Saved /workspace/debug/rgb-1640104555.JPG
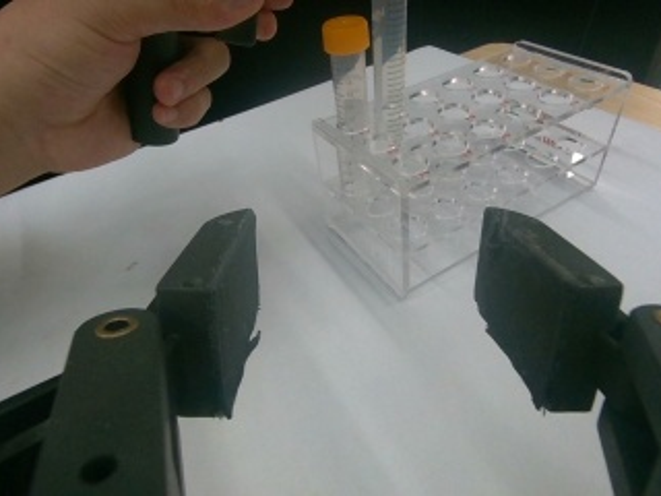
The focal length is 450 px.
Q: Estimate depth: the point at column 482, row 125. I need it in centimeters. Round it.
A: 23
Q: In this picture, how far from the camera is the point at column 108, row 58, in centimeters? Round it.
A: 18
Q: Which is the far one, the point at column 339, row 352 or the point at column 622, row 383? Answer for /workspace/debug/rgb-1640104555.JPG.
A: point at column 339, row 352
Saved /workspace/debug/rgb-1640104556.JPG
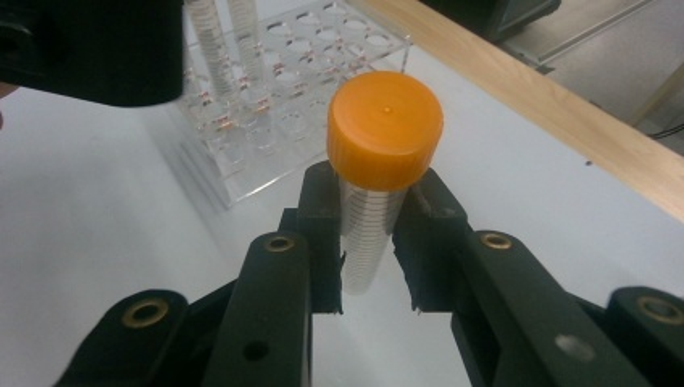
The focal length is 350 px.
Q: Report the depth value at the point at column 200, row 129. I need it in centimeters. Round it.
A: 18
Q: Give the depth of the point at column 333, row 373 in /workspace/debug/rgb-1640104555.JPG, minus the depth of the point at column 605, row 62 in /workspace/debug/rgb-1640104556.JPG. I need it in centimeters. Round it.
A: -138
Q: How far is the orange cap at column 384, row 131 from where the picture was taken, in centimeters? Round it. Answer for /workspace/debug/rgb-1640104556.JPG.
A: 5
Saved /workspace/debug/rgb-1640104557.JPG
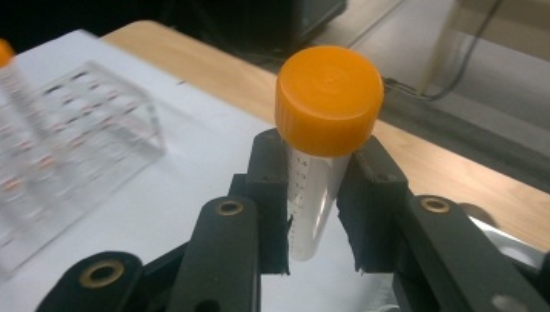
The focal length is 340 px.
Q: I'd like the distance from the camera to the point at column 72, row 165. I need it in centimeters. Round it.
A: 25
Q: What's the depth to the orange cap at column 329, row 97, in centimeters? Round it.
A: 6
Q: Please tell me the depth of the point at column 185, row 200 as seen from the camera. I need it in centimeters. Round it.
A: 30
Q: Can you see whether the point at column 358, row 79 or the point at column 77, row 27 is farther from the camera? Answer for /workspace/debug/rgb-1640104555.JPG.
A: point at column 358, row 79
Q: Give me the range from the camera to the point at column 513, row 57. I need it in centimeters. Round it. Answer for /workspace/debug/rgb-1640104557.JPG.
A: 177
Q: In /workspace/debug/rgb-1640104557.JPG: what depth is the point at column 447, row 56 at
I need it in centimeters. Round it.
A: 147
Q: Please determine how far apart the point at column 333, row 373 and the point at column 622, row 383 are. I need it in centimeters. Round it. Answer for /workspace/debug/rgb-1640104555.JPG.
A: 15
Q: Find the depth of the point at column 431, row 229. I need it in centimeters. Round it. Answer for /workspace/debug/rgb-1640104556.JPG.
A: 7
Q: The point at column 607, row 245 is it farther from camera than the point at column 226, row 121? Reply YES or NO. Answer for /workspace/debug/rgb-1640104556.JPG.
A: YES.
